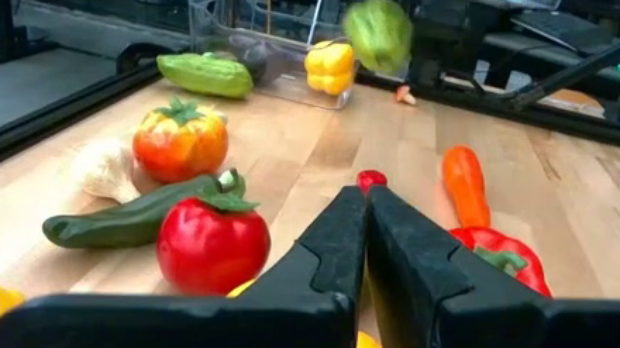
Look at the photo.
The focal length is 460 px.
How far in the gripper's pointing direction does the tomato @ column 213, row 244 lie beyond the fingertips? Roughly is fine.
14 cm forward.
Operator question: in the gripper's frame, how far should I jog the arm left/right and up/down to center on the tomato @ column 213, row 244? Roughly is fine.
The gripper should go 8 cm to the left and 11 cm down.
